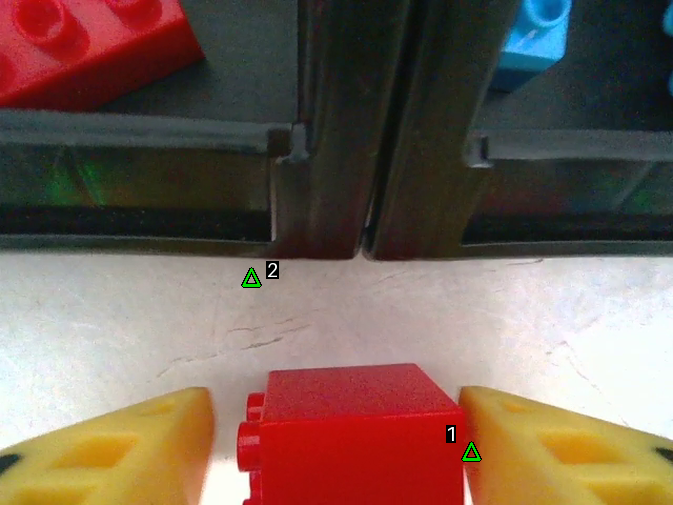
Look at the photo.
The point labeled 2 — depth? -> Approximately 10.4 cm.
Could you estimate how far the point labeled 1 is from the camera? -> Approximately 8.2 cm.
